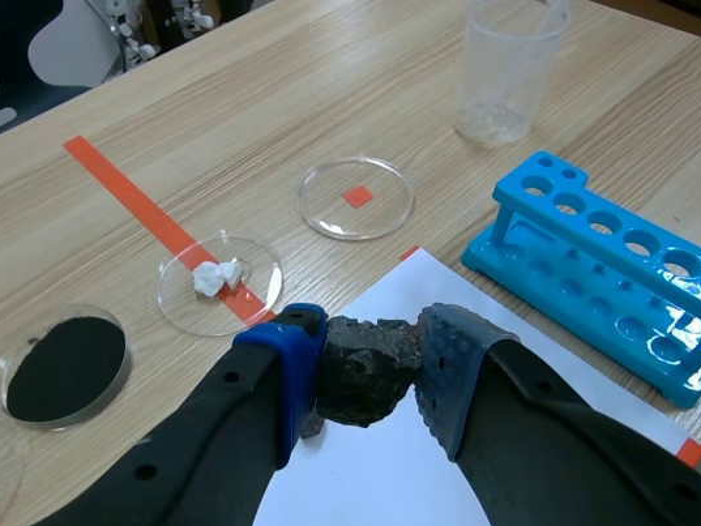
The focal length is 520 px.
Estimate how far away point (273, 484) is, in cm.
28.5
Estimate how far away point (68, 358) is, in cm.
33.7
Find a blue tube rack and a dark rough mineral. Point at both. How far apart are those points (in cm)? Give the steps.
Blue tube rack: pixel (594, 294), depth: about 32.4 cm
Dark rough mineral: pixel (371, 364), depth: about 12.0 cm
Difference in the image plane: about 16.7 cm
Depth difference = 32.4 - 12.0 = 20.4 cm
Distance = sqrt(difference in the image plane^2 + depth difference^2) = sqrt(16.7^2 + 20.4^2) = 26.4 cm
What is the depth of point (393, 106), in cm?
47.5
